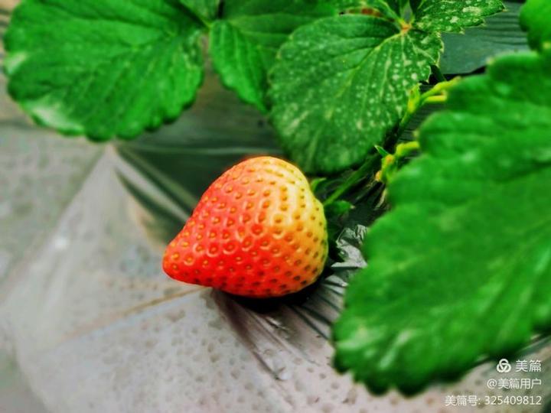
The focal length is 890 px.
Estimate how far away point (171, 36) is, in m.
0.229
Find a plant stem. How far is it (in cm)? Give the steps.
Pixel: (399, 129)
Endpoints: (326, 206), (456, 77)
Apparent span = sqrt((456 - 326)^2 + (206 - 77)^2) = 183 px
Real span: about 4.8 cm
Distance from the camera = focal length * real span / apparent span = 890 * 4.8 / 183 = 23.3 cm
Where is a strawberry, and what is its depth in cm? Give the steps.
Pixel: (253, 232)
Endpoints: (164, 271), (321, 203)
Apparent span = sqrt((321 - 164)^2 + (271 - 203)^2) = 171 px
Real span: about 4.6 cm
Distance from the camera = focal length * real span / apparent span = 890 * 4.6 / 171 = 23.9 cm
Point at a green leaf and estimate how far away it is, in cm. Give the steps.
Pixel: (345, 86)
Endpoints: (284, 146), (415, 30)
Apparent span = sqrt((415 - 284)^2 + (146 - 30)^2) = 175 px
Real span: about 4.4 cm
Distance from the camera = focal length * real span / apparent span = 890 * 4.4 / 175 = 22.4 cm
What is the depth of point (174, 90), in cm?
22.2
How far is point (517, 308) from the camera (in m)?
0.161
